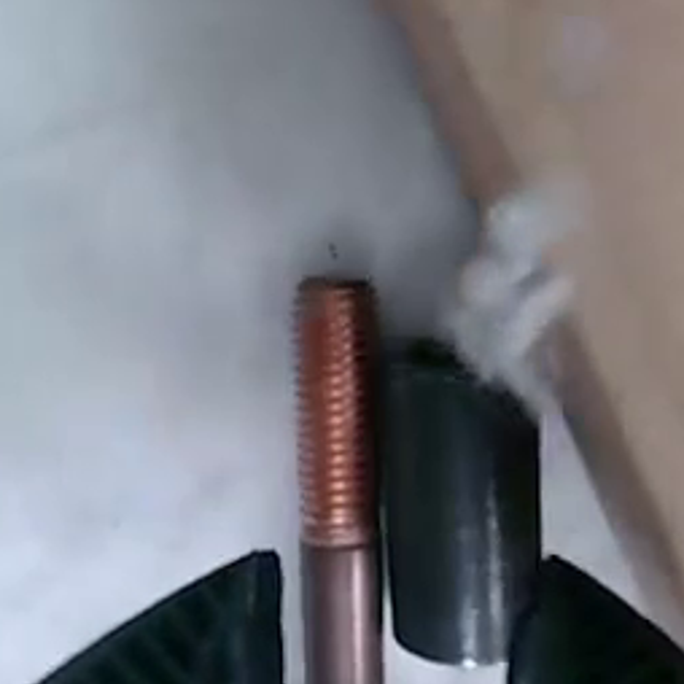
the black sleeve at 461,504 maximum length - 3.2 cm
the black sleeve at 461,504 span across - 1.7 cm
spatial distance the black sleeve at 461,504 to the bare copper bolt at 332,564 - 1.8 cm
